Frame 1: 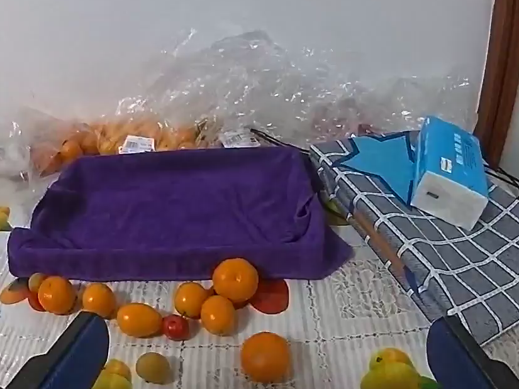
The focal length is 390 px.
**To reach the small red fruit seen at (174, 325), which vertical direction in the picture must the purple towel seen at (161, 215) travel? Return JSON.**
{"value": "down"}

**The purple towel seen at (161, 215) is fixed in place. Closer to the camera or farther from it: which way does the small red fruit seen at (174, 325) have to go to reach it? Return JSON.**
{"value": "farther"}

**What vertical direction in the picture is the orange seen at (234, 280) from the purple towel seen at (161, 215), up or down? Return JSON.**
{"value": "down"}

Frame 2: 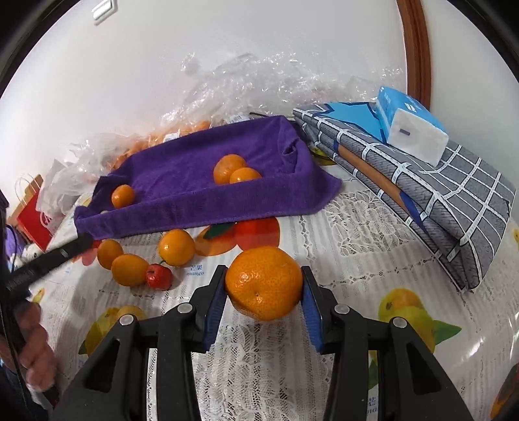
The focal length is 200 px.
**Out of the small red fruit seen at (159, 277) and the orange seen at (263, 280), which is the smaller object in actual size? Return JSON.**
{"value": "small red fruit"}

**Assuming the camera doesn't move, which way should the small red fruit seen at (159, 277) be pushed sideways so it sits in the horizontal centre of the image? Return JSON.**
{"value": "right"}

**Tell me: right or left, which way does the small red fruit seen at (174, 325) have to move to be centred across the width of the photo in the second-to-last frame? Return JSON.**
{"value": "right"}

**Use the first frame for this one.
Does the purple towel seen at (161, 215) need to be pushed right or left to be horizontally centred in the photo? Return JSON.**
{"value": "right"}

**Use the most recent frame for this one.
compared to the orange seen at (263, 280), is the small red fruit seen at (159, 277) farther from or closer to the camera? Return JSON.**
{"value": "farther"}

